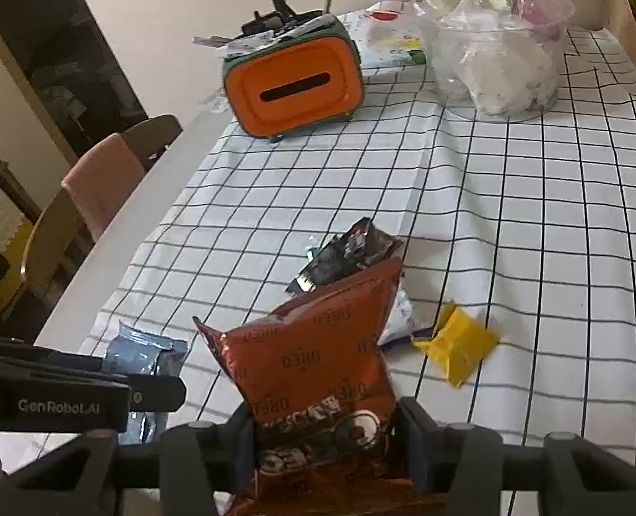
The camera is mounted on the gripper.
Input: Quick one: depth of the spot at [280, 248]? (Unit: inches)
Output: 20.6
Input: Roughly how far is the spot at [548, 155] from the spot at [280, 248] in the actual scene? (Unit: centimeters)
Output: 34.4
